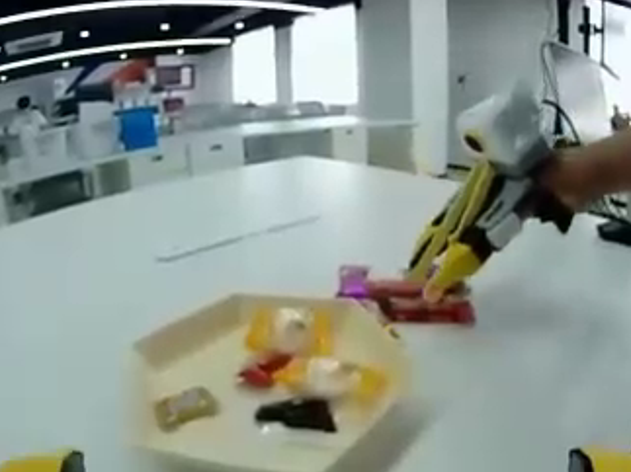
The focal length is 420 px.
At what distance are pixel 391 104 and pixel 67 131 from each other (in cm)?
337.0

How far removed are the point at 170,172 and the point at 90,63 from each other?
4983 mm

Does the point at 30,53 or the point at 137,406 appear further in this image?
the point at 30,53

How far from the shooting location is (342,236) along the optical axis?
24.94 inches

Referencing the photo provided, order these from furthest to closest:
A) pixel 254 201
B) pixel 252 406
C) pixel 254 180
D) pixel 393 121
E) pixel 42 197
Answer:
pixel 393 121 > pixel 42 197 > pixel 254 180 > pixel 254 201 > pixel 252 406

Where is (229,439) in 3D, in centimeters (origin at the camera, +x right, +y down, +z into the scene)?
(-5.7, 13.2, 24.2)

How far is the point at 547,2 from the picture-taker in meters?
3.758

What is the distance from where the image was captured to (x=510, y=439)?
0.231 m

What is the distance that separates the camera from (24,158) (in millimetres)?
1928

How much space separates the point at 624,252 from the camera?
549 mm

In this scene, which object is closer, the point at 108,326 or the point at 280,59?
the point at 108,326

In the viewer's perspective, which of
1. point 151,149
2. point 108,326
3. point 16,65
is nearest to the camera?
point 108,326

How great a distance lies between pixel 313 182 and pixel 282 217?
12.42 inches

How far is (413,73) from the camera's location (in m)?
4.102

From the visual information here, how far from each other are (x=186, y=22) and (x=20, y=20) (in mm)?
2692

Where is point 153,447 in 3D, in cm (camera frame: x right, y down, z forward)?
(-10.1, 12.7, 21.5)

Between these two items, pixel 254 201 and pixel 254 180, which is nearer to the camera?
pixel 254 201

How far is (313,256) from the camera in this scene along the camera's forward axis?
0.562m

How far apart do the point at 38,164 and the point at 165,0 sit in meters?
3.864

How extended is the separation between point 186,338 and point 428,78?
4.537 meters

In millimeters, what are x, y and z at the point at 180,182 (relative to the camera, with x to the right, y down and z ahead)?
(-383, -158, 1132)

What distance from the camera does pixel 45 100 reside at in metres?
5.325

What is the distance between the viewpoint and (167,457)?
0.211m
